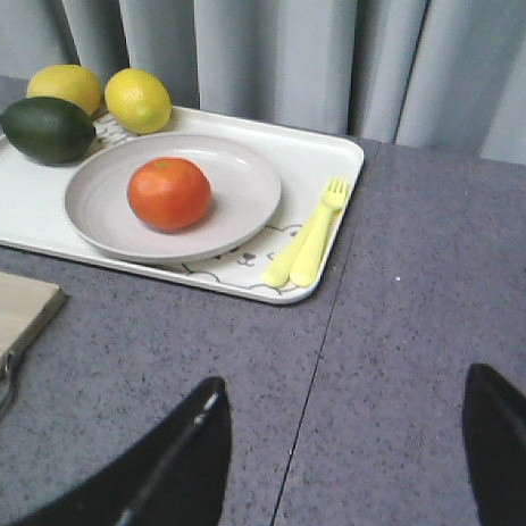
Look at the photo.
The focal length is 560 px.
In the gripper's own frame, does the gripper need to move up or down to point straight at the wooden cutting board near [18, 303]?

For pointing at the wooden cutting board near [18, 303], the required vertical shift in the gripper frame is down.

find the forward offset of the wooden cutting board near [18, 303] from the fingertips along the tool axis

The approach depth from the fingertips to the wooden cutting board is about 294 mm.

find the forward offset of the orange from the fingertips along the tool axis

The approach depth from the fingertips to the orange is about 377 mm.

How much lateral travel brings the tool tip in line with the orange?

To be in line with the orange, the fingertips should slide 155 mm left.

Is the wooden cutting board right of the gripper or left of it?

In this image, the wooden cutting board sits on the gripper's left.

